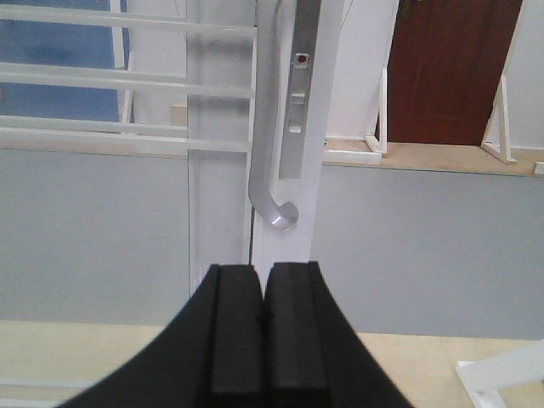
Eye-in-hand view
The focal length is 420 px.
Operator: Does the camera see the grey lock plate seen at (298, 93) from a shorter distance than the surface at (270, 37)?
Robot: no
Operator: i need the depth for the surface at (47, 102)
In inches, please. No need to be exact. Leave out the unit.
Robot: 20
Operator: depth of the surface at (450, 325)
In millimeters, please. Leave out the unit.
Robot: 1438
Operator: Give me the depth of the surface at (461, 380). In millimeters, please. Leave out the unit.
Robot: 1208
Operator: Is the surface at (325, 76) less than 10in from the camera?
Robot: no
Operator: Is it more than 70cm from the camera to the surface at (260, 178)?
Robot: no
